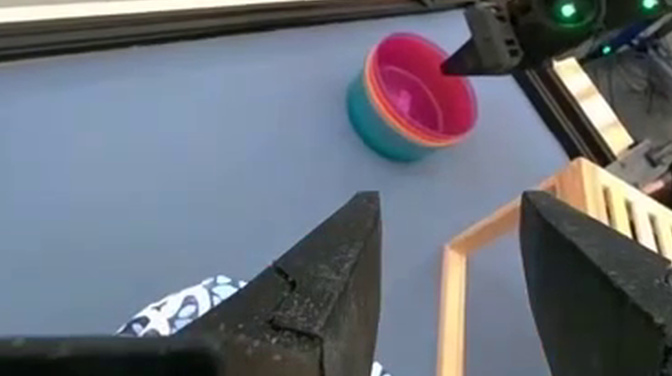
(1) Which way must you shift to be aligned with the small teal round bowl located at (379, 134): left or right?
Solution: left
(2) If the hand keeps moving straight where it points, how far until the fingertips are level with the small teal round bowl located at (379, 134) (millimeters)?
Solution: 418 millimetres
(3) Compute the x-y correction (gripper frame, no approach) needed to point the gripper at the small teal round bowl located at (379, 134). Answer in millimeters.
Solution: 29 millimetres to the left; 149 millimetres down
